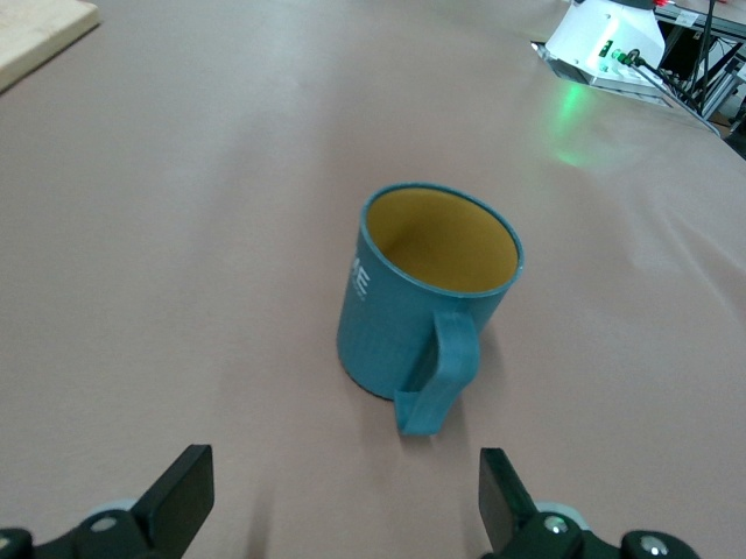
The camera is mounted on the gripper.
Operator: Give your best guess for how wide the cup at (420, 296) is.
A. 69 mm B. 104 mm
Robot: A.
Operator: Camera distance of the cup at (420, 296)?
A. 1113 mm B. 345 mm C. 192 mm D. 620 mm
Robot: C.
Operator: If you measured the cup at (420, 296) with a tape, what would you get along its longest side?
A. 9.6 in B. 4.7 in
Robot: B.
